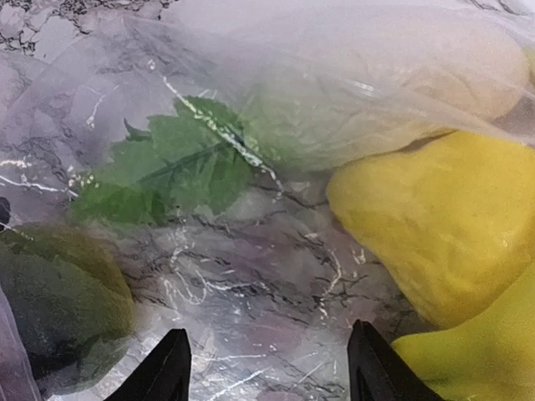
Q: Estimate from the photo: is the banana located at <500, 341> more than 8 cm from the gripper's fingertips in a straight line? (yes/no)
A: no
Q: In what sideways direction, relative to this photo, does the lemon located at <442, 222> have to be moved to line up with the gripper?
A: left
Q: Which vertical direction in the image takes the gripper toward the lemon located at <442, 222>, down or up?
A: up
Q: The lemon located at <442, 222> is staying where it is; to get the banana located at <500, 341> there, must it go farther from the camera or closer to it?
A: farther
